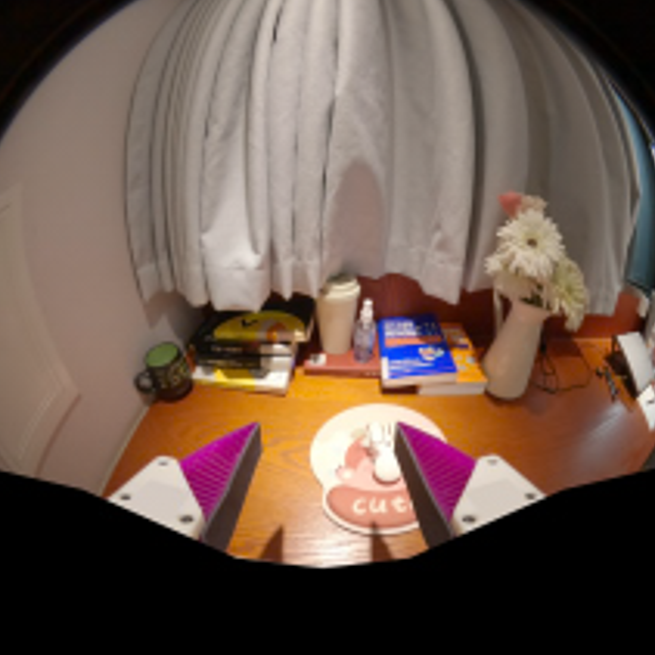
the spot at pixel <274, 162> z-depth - 33 centimeters.
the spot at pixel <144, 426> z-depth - 43 centimeters.
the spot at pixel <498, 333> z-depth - 51 centimeters.
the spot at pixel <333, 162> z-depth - 35 centimeters.
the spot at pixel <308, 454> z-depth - 41 centimeters.
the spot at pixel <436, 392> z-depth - 49 centimeters.
